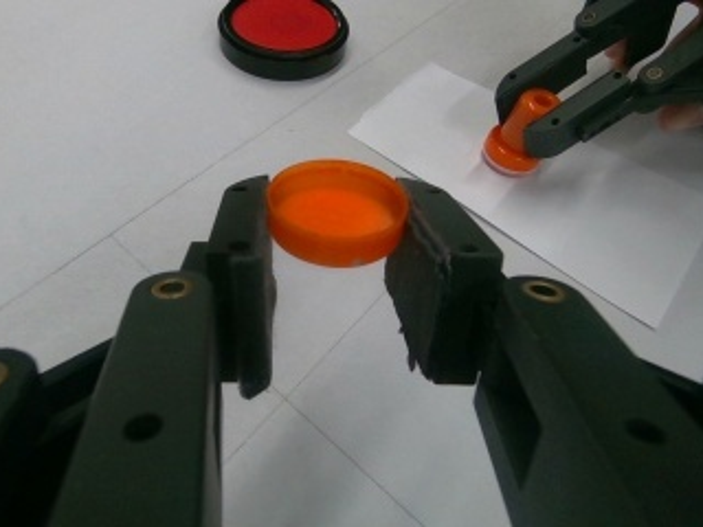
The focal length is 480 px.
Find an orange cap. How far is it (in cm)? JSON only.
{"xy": [506, 159], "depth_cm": 21.2}
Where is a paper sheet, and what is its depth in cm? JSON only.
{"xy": [605, 216], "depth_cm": 20.8}
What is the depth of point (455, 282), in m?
0.082
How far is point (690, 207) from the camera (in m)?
0.216
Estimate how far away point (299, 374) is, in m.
0.158
